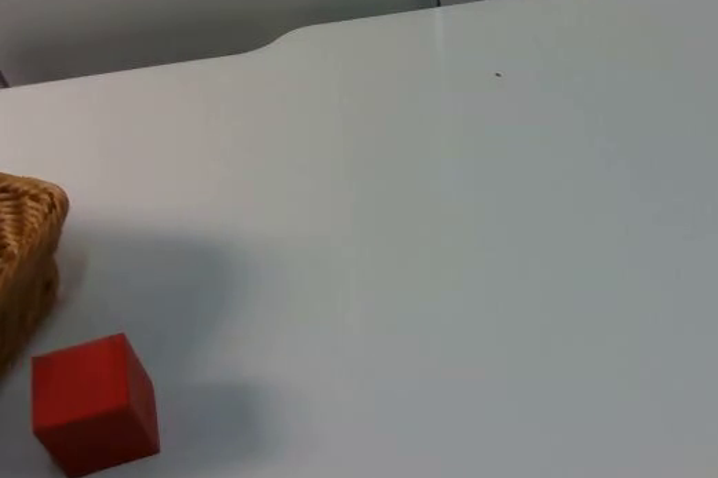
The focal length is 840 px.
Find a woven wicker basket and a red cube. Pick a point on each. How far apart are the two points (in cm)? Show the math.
Woven wicker basket: at (32, 204), depth ≈ 48.4 cm
Red cube: at (93, 407), depth ≈ 41.5 cm
Difference across the image ≈ 12.5 cm
Depth difference = 48.4 − 41.5 = 6.9 cm
Straight-line distance = √(difference across the image² + depth difference²) = √(12.5² + 6.9²) = 14.3 cm
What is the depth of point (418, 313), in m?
0.501
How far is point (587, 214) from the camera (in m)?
0.549
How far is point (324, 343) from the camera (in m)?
0.491
